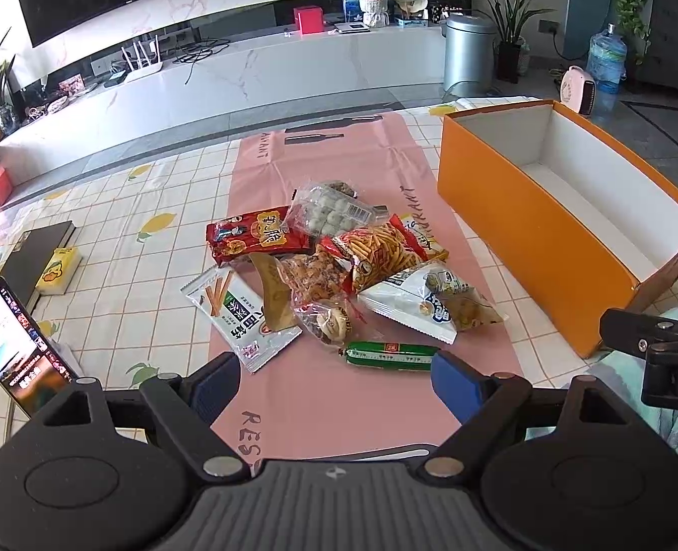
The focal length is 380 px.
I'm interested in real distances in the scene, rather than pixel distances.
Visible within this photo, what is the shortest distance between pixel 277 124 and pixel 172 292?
52.39 inches

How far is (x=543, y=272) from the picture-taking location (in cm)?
34.0

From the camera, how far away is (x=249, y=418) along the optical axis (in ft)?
1.02

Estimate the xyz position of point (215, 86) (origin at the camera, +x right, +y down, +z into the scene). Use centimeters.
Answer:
(-58.6, -89.8, 156.4)

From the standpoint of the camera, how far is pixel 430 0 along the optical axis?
1.62 meters

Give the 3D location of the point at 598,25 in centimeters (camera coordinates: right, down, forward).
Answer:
(185.8, -175.4, 173.6)

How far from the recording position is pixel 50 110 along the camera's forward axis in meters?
1.38

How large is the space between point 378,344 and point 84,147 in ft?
6.53

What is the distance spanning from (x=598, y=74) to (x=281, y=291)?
264.1cm

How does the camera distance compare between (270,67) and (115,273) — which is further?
(270,67)

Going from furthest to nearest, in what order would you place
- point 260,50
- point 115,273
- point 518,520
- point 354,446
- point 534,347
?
1. point 260,50
2. point 115,273
3. point 534,347
4. point 354,446
5. point 518,520

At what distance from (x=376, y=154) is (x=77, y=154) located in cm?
182.9

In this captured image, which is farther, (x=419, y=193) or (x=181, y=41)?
(x=181, y=41)

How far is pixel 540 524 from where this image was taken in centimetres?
4.2

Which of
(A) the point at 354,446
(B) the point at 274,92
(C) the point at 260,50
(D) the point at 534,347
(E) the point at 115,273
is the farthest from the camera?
(B) the point at 274,92

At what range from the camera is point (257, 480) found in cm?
5.6

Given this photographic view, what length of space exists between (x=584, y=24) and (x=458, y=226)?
2.62 metres

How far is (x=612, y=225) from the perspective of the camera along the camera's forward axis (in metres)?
0.43

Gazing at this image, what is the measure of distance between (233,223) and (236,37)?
1.75 m

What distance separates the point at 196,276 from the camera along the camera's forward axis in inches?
16.84

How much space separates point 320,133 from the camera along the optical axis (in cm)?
62.5

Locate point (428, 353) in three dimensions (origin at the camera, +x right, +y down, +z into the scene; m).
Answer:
(0.079, 0.068, 0.319)
